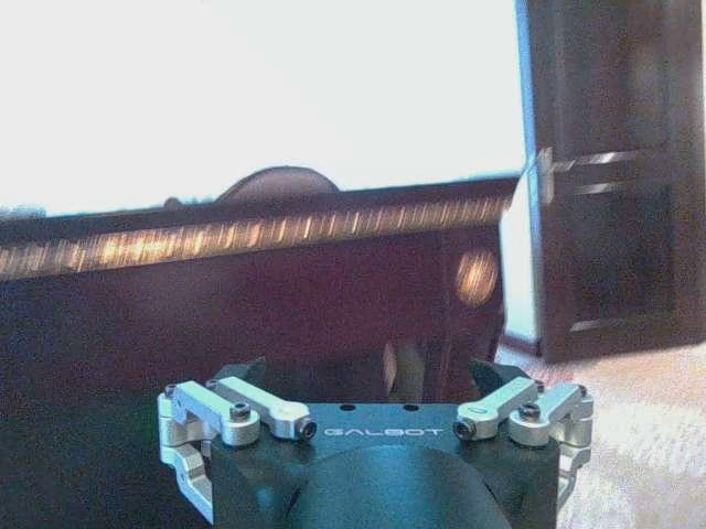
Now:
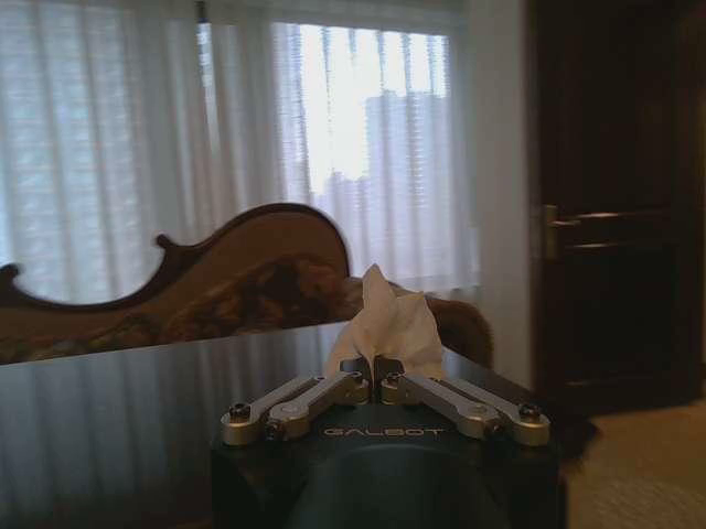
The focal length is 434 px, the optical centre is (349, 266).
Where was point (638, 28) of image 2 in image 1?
out of view
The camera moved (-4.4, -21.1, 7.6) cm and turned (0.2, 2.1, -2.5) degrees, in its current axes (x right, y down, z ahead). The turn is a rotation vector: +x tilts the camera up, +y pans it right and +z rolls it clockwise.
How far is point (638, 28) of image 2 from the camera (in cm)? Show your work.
In image 1: out of view, so can't triangulate
Depth ≈ 185.6 cm
